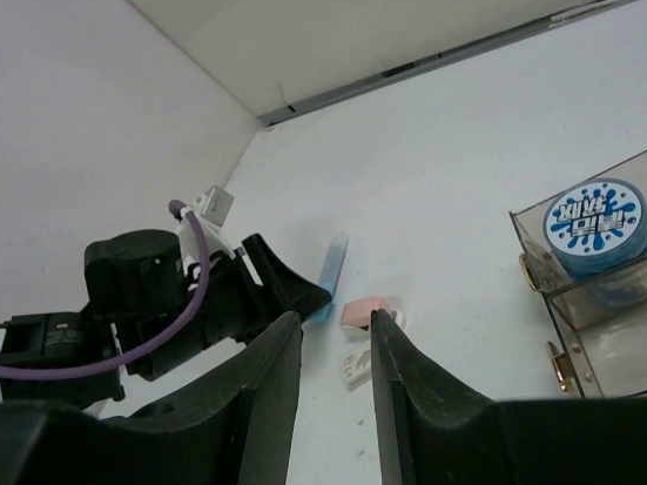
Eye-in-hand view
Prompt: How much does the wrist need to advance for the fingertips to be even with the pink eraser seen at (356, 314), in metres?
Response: about 0.166 m

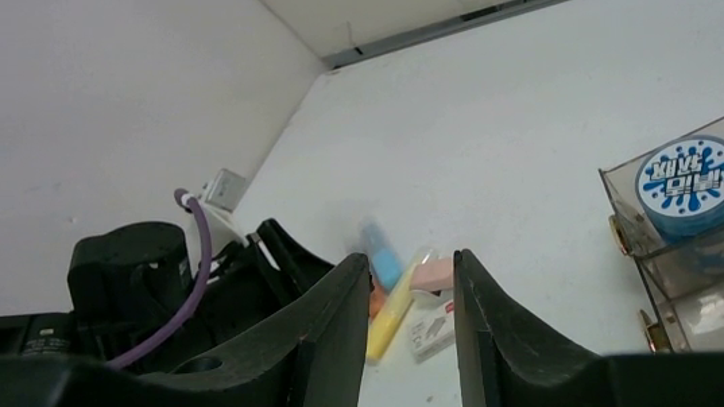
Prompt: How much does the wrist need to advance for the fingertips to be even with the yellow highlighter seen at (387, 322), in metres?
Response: about 0.142 m

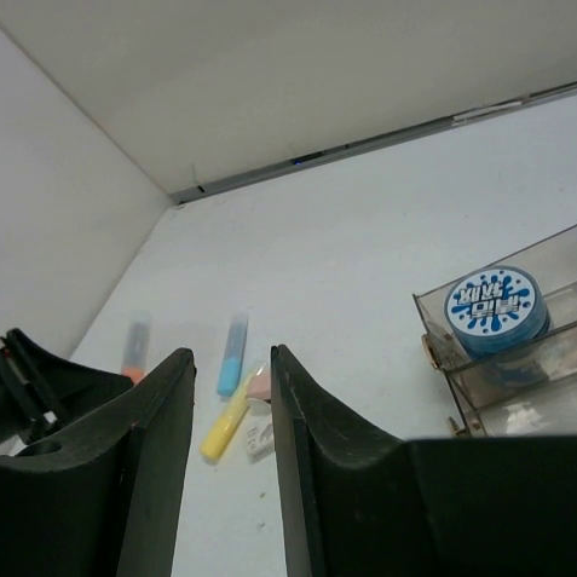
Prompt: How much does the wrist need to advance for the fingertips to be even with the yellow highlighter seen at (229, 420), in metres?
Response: about 0.140 m

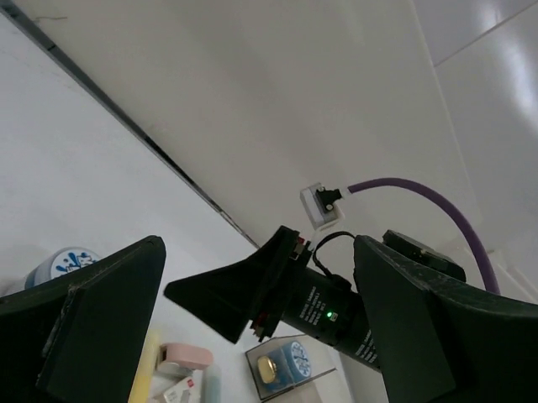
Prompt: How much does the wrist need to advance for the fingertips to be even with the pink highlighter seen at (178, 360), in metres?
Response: about 0.019 m

